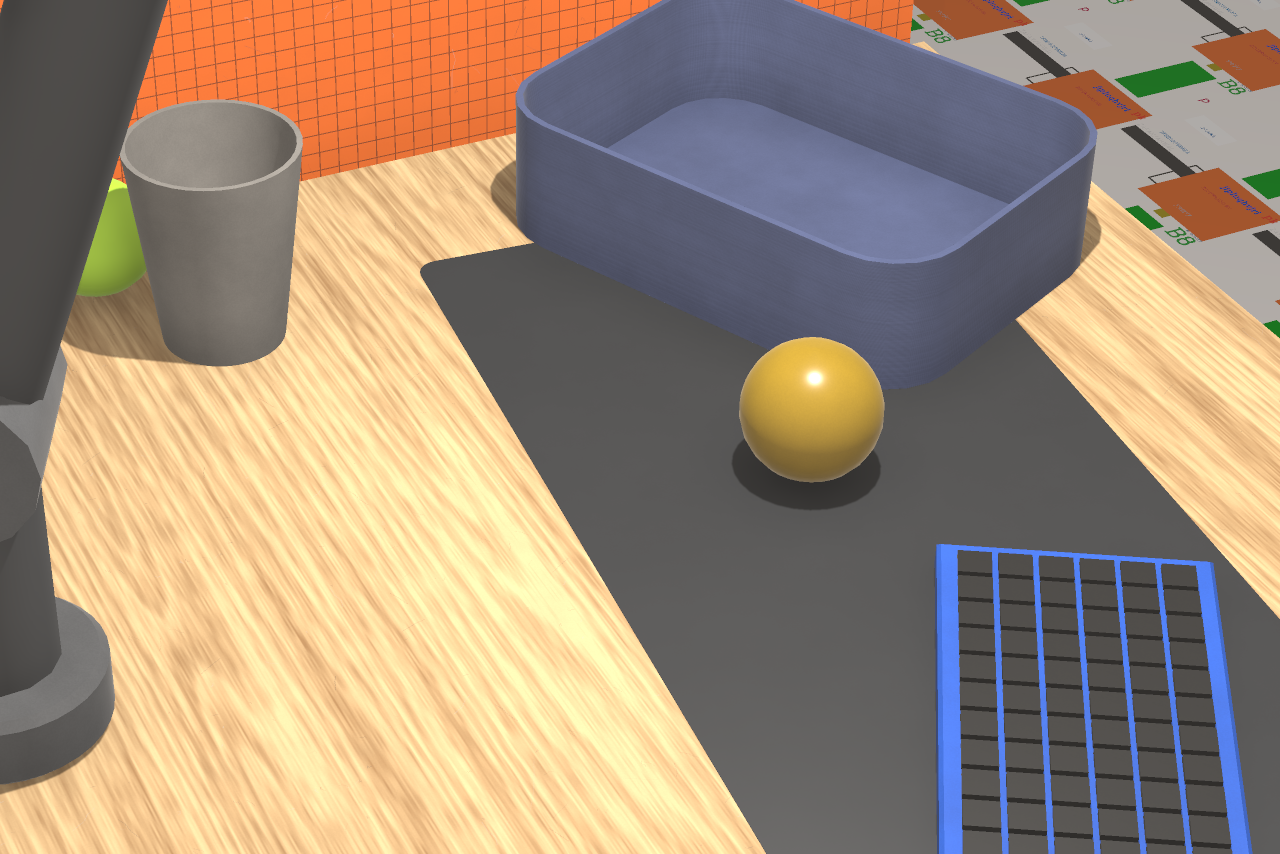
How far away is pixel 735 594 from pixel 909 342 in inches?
7.76

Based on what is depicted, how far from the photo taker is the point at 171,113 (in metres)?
1.482

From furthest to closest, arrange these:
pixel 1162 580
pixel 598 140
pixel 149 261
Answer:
pixel 598 140 → pixel 149 261 → pixel 1162 580

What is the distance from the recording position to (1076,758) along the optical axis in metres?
1.238

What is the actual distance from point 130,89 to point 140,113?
1.802 ft

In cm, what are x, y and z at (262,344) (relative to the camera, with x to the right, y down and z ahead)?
(-19.5, -4.3, 149.5)

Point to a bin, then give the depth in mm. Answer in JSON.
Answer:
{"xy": [812, 165], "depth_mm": 1668}

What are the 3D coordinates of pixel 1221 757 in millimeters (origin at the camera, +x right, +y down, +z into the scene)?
(251, 142, 1245)

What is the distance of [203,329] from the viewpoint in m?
1.477

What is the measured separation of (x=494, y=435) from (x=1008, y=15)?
2.109m

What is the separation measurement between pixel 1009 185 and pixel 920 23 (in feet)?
5.964

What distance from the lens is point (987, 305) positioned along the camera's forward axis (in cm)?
151.2

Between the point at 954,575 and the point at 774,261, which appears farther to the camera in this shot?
the point at 774,261

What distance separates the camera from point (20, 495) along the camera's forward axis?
3.772 feet

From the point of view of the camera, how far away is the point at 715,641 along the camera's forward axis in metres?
1.322

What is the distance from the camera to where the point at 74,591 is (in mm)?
1341

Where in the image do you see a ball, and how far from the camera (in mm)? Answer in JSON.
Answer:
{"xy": [811, 409], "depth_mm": 1376}

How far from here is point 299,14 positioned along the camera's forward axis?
162.7cm

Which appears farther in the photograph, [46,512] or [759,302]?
[759,302]
